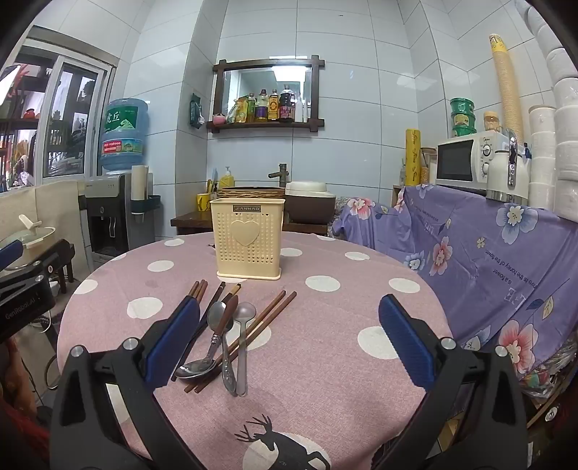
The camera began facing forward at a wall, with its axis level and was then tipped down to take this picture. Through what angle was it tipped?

14 degrees

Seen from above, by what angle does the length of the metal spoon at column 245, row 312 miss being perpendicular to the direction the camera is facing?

87 degrees

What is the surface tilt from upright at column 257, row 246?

3 degrees

